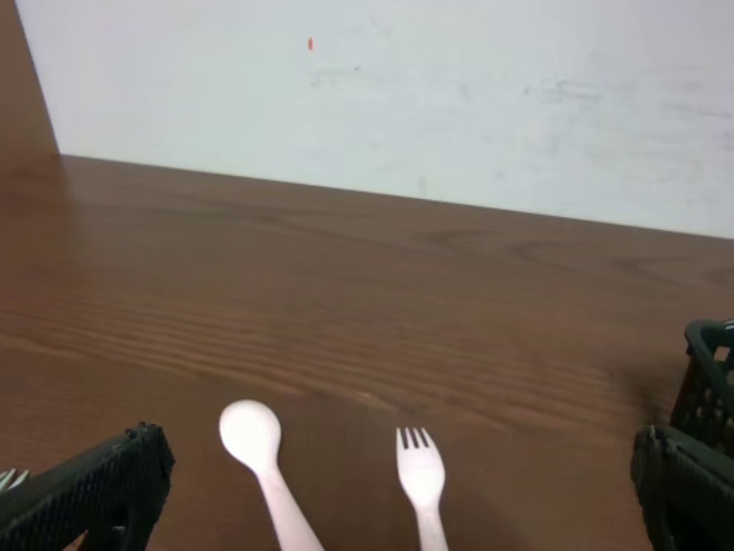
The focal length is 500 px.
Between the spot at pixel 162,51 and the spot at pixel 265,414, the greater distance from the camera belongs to the spot at pixel 162,51.
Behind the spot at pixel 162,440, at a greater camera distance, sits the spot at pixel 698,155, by 40.9 centimetres.
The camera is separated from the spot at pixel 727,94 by 47.4 centimetres.
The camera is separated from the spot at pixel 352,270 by 46.6 centimetres.
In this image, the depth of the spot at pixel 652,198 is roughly 54.1 centimetres.
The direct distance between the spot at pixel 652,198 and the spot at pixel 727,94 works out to 12.3 centimetres.
